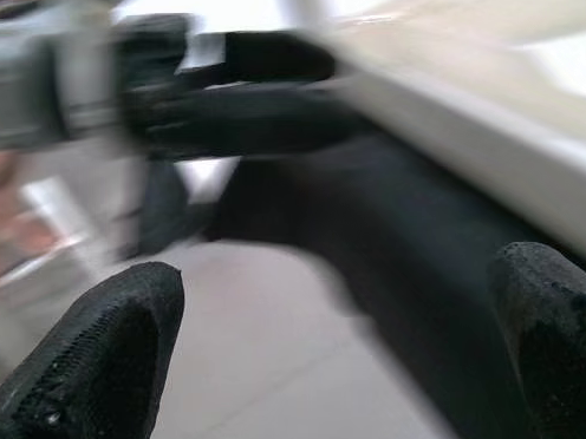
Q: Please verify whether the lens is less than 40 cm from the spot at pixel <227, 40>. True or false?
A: True.
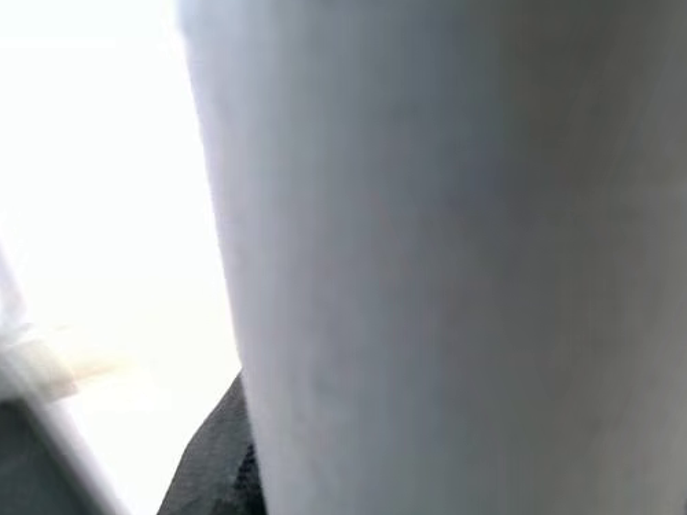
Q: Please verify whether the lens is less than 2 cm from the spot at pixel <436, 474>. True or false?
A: False.
